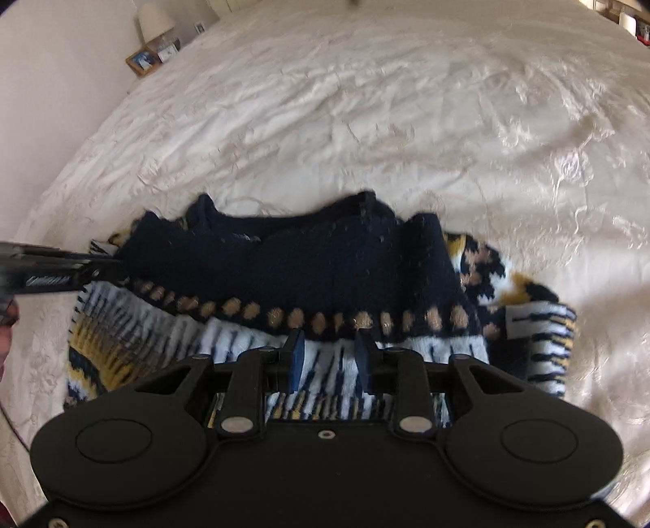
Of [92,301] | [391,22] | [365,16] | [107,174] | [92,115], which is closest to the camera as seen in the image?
[92,301]

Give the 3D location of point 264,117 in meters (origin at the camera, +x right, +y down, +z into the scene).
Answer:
(-0.088, -0.205, 0.371)

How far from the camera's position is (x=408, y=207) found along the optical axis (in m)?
0.229

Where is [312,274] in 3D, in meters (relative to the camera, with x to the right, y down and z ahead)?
(-0.011, 0.004, 0.202)

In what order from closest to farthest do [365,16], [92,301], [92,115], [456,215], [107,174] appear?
[456,215], [92,301], [107,174], [365,16], [92,115]

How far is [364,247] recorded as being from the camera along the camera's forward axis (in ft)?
0.652

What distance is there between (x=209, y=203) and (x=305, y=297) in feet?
0.548

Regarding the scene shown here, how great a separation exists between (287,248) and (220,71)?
60.0 cm

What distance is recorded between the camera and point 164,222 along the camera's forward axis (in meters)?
0.264

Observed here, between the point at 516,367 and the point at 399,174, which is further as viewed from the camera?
the point at 399,174

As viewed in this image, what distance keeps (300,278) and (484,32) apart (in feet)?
2.040

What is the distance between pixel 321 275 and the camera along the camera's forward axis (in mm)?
200

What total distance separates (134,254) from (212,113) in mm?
296

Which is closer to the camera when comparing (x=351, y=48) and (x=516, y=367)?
(x=516, y=367)

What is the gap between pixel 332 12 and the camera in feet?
2.132

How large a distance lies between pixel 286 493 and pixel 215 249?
22.6 cm

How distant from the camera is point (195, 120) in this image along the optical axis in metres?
0.435

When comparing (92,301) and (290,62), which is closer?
(92,301)

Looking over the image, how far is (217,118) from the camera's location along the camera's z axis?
411 millimetres

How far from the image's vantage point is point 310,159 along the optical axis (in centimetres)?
28.7

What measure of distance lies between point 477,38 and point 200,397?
2.152 ft

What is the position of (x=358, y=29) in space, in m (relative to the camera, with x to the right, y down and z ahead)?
(0.065, -0.534, 0.522)

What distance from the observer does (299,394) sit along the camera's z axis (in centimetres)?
16.5
